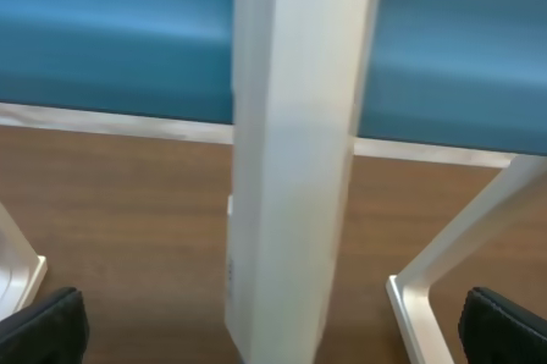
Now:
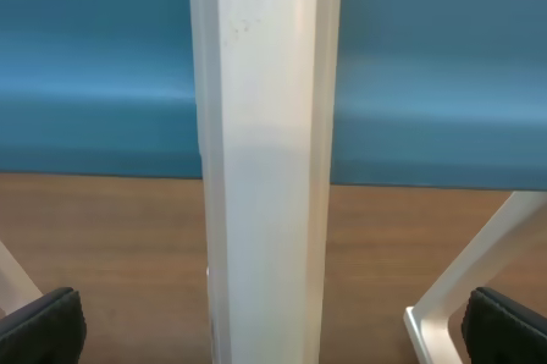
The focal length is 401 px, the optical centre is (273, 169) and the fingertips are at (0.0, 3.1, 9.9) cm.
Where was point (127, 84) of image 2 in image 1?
[154, 19]
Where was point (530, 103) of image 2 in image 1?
out of view
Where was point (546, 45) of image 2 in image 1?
out of view
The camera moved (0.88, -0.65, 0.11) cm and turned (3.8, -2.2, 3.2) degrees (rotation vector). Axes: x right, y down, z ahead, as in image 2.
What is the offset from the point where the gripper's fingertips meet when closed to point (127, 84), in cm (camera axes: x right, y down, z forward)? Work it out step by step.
Same point in image 1: (154, 19)
Lens distortion: small
With the camera's turn undone = (154, 19) rotated by (-3.8, 2.2, -3.2) degrees = (166, 56)
Parallax in x = 166 - 127 = 39 px
Pixels from centre = 166 - 273 = -107 px
Depth = (focal length * move right - pixels from centre * move ahead) / parallax = (401 * 0.88 - (-107) * 0.11) / 39 = (352.88 - (-11.77)) / 39 = 364.65 / 39 = 9.3 cm
Right of the camera = (x - centre x) * depth / focal length = (127 - 273) * 9.3 / 401 = -3.4 cm
Down from the camera = (y - centre y) * depth / focal length = (84 - 169) * 9.3 / 401 = -2.0 cm
From the fingertips = (right, down, depth) - fingertips = (-3.4, -2.0, 9.3) - (0.0, 3.1, 9.9) = (-3.4, -5.1, -0.6) cm
Would the fingertips close on that exact spot? no
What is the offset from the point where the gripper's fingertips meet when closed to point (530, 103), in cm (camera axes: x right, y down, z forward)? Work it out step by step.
Same point in image 1: out of view, so can't triangulate
Estimated depth ≈ 10.1 cm
Right of the camera = (x - centre x) * depth / focal length = (530 - 273) * 10.1 / 401 = 6.5 cm
Down from the camera = (y - centre y) * depth / focal length = (103 - 169) * 10.1 / 401 = -1.7 cm
From the fingertips = (right, down, depth) - fingertips = (6.5, -1.7, 10.1) - (0.0, 3.1, 9.9) = (6.5, -4.8, 0.2) cm
Would the fingertips close on that exact spot? no
